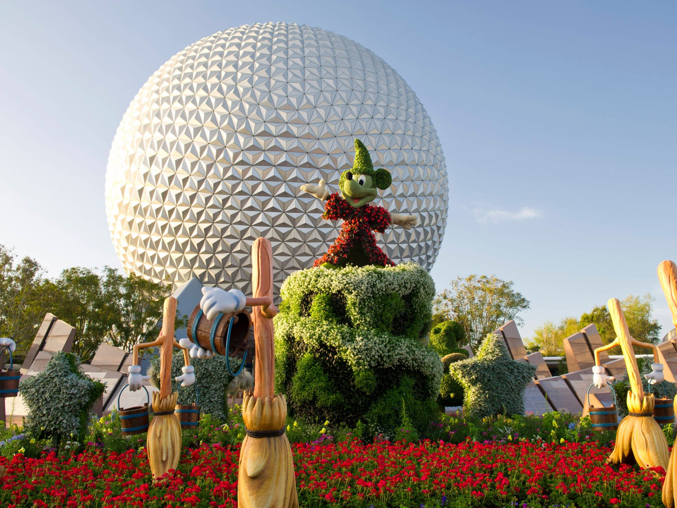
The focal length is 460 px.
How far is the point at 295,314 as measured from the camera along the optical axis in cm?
802

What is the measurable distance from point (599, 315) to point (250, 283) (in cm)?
2917

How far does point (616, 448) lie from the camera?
5.47 m

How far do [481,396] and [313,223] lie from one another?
1040cm

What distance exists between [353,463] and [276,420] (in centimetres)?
227

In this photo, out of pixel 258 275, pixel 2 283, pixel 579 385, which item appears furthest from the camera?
pixel 2 283

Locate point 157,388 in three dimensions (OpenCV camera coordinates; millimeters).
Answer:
(-3933, 2915, 9953)

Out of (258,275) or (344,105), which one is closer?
(258,275)

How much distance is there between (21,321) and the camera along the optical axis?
21.5m

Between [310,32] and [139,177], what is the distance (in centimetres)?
1059

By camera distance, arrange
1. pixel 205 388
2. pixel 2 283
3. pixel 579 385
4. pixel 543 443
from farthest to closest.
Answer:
pixel 2 283 → pixel 579 385 → pixel 205 388 → pixel 543 443

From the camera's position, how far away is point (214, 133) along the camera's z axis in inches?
696

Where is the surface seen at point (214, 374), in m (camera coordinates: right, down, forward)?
(-2.33, 2.26, 8.60)

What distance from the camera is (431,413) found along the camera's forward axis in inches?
294

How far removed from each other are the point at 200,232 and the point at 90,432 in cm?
1139

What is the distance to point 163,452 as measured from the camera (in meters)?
5.04

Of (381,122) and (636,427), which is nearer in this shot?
(636,427)

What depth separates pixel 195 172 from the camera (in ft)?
58.0

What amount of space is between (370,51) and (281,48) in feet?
18.4

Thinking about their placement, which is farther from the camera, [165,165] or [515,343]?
[165,165]

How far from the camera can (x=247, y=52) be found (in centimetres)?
1958

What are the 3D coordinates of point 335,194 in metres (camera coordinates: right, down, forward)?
(-0.05, -1.18, 9.09)

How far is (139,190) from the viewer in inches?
740
